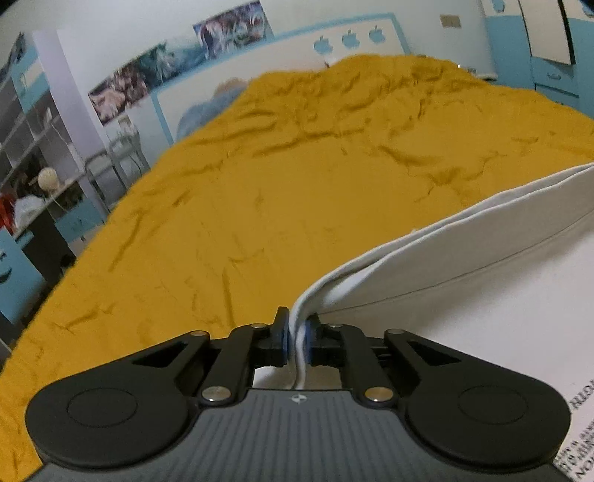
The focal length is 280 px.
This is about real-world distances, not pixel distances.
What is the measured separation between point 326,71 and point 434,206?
1.119 metres

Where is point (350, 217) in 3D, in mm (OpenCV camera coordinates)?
(58, -37, 316)

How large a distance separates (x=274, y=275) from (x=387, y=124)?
1.569 feet

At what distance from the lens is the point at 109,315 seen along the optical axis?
0.970 feet

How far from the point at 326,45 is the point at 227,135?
980 mm

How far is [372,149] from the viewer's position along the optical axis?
46.6 cm

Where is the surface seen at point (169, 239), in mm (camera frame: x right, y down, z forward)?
(-215, -15, 429)

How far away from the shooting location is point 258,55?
135.0 cm

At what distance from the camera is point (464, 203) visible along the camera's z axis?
0.266 meters

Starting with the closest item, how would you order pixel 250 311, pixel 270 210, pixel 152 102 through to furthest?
pixel 250 311 < pixel 270 210 < pixel 152 102

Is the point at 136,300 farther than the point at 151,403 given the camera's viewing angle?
Yes

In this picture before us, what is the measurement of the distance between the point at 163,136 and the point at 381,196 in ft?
5.662

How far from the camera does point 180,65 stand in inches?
53.05

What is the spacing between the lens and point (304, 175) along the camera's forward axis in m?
0.467

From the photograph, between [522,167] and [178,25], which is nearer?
[522,167]

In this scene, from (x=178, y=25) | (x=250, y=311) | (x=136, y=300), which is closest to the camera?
(x=250, y=311)

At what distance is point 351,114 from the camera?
0.748 meters

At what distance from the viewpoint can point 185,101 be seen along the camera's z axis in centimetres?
146.4

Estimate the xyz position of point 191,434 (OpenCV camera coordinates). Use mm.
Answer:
(-23, 40, 47)

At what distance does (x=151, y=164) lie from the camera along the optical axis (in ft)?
5.441

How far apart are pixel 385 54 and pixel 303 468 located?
188.6cm

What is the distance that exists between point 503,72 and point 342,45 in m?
1.246

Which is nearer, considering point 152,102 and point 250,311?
point 250,311
